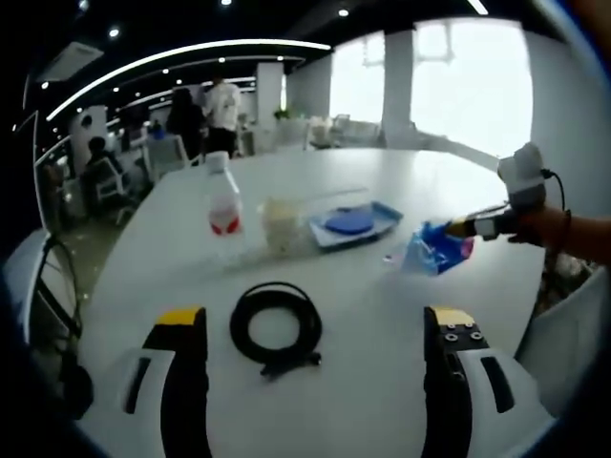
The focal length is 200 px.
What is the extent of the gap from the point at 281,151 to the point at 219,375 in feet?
7.304

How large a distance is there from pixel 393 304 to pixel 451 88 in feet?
8.734

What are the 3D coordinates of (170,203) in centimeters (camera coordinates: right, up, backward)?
(-44.1, 6.4, -50.9)

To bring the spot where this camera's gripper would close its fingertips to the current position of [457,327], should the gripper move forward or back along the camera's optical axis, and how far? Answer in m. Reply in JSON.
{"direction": "back", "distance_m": 0.053}

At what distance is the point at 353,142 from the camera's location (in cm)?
255.4

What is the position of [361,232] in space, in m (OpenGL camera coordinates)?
(0.091, -0.015, -0.382)

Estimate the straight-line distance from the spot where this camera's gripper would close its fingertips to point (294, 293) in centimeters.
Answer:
14.9

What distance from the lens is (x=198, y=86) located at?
7.001 ft

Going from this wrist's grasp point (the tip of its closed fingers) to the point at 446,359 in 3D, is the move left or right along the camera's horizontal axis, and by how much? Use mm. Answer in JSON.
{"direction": "right", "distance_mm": 57}

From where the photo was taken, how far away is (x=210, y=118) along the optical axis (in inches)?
79.78

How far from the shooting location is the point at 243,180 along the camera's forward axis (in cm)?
65.7

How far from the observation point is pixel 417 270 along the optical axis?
229 millimetres

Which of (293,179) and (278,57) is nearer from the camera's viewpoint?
(293,179)

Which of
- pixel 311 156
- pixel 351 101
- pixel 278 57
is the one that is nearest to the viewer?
pixel 311 156

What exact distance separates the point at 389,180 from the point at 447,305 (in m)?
0.546

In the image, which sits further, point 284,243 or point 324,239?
point 324,239

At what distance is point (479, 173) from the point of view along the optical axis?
1067 millimetres

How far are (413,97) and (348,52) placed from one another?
1.989 meters

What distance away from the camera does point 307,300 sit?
0.239 metres

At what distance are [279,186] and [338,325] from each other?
47.0cm

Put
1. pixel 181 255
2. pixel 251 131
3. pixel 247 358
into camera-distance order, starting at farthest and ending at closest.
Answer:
pixel 251 131, pixel 181 255, pixel 247 358

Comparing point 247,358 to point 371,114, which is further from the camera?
point 371,114

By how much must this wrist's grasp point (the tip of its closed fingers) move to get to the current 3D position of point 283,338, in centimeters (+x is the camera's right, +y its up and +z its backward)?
(-3.3, -8.0, -8.0)

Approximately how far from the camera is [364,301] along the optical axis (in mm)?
253

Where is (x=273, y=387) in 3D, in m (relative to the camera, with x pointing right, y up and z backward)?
(-0.040, -0.164, -0.151)

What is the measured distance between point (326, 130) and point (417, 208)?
114.25 inches

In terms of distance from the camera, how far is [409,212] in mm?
480
